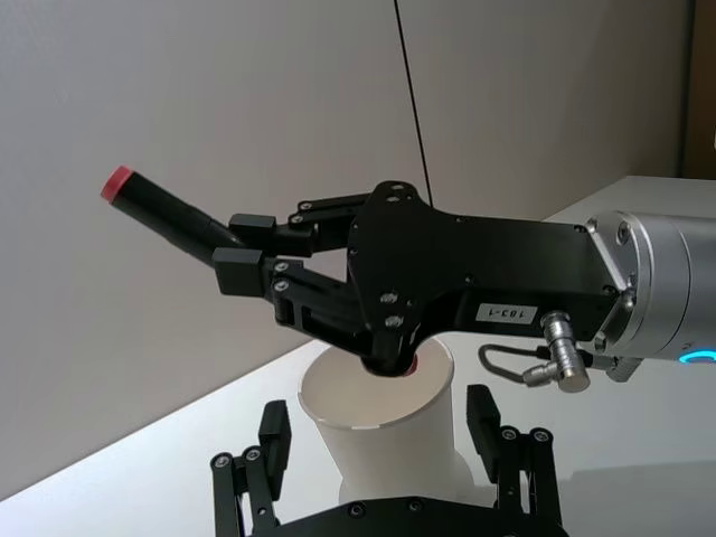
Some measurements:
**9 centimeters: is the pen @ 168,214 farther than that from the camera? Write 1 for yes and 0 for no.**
1

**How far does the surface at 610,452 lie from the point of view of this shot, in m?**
0.296 meters

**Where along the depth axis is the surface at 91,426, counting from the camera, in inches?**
15.7 inches

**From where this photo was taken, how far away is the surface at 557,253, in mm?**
170 millimeters

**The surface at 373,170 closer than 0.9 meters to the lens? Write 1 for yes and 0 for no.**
1

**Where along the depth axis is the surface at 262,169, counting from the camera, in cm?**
43.4 centimeters

